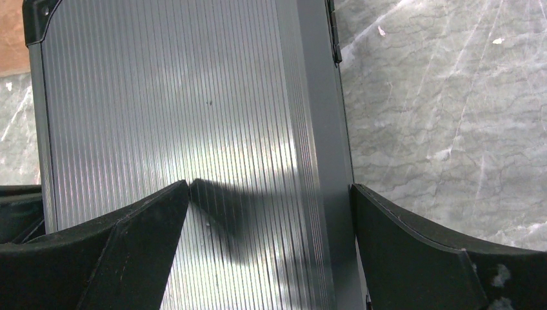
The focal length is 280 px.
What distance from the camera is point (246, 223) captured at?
137mm

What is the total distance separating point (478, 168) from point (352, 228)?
0.124 metres

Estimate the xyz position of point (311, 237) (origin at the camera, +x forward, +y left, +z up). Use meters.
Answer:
(0.125, -0.015, -0.038)

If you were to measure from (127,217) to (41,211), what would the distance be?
0.188 meters

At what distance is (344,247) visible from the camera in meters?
0.127

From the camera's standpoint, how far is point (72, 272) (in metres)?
0.066

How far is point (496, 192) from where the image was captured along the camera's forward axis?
0.622 ft

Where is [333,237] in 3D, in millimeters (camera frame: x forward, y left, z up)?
(125, -25, -38)

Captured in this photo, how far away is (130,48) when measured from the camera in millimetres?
166

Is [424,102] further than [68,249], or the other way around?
[424,102]

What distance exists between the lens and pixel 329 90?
0.133 m

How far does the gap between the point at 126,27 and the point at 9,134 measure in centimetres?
30.9

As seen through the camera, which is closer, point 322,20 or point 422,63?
point 322,20

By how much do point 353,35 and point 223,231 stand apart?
0.175 m

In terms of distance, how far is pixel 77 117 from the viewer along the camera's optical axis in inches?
7.09

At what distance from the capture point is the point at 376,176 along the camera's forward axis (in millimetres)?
214
